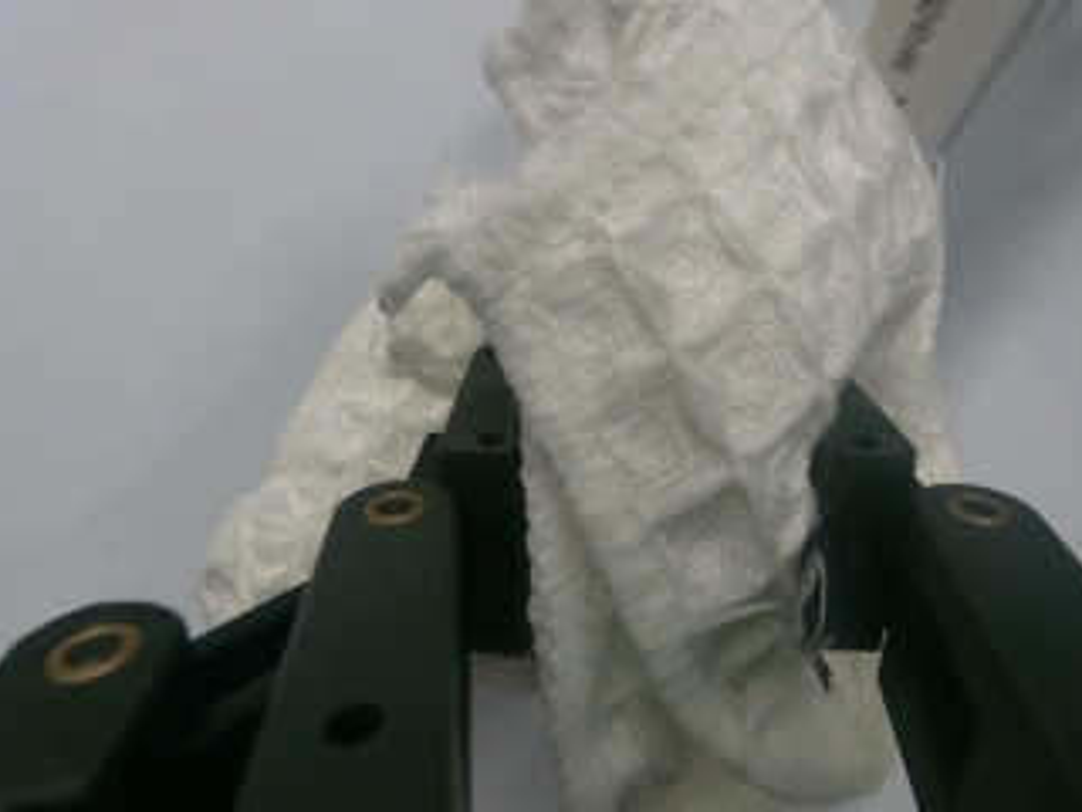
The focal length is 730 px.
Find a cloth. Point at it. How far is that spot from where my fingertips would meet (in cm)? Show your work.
Where the fingertips would meet: pixel (665, 448), depth ≈ 11.2 cm
Cloth: pixel (694, 272), depth ≈ 8.1 cm
Ahead = object depth - fingertip depth = 8.1 - 11.2 = -3.1 cm
Right of the fingertips ≈ 0.0 cm
Down from the fingertips ≈ -2.1 cm
Distance = √(ahead² + right² + down²) = √((-3.1)² + 0.0² + (-2.1)²) = 3.7 cm
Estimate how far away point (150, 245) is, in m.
0.187
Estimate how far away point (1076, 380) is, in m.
0.180
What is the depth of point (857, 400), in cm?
9.0
